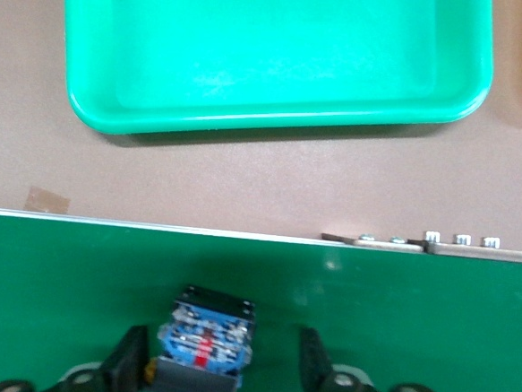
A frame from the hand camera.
Operator: Need to know: does aligning with the green tray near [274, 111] require a leftward move of the jaws? Reply YES or NO.
Robot: NO
Operator: In the wrist camera's image, what's the vertical gap between the belt and the gripper's pointing direction?
Robot: up by 1.9cm
Operator: gripper to the belt: go left or go right?
Robot: right
Operator: Is the gripper going to be short of the green tray even after moving 10cm in the direction it points? Reply YES or NO.
Robot: NO
